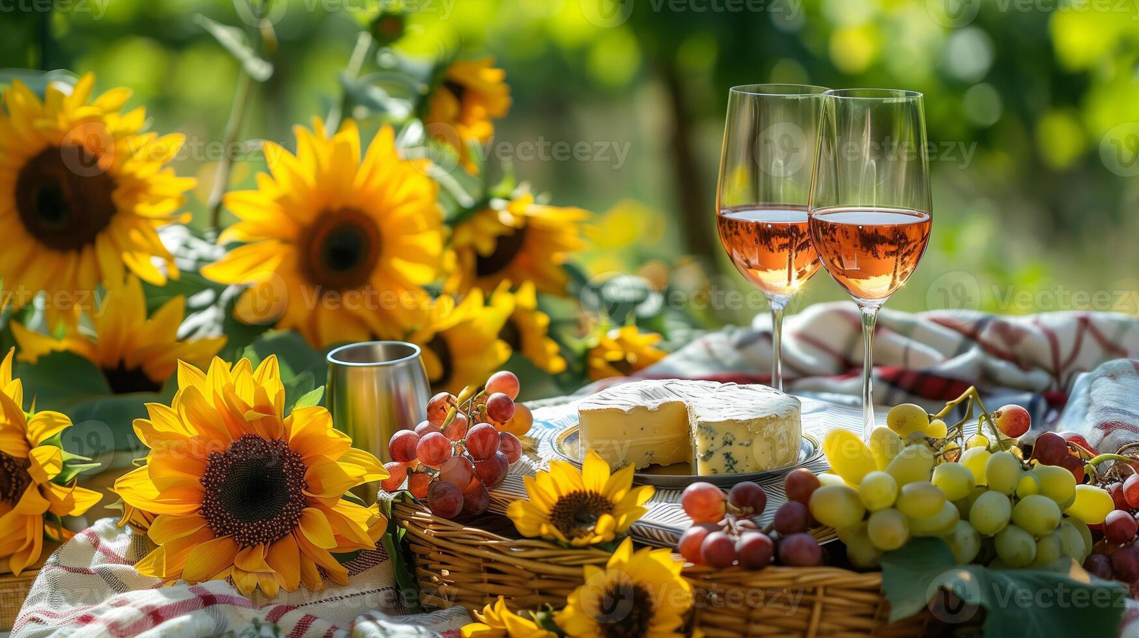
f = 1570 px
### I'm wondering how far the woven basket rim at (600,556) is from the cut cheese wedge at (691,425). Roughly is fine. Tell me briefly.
About 14 centimetres, straight-line.

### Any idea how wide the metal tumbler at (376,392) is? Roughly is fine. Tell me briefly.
The metal tumbler at (376,392): about 7 centimetres.

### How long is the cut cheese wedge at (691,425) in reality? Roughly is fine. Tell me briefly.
14 centimetres, roughly.

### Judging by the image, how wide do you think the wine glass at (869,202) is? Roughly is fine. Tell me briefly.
Around 7 centimetres, I'd say.

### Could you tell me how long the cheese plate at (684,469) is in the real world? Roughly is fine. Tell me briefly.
17 centimetres end to end.

